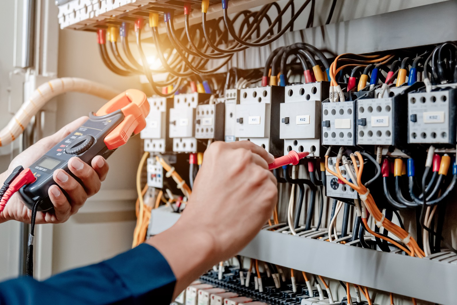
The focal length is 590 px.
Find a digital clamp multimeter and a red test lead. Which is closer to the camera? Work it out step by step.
Digital clamp multimeter: at (89, 143), depth: about 75.5 cm
Red test lead: at (288, 159), depth: about 64.8 cm
Compare the depths: 64.8 < 75.5
Answer: red test lead
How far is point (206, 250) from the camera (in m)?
0.502
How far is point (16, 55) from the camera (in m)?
1.093
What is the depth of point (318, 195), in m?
0.907
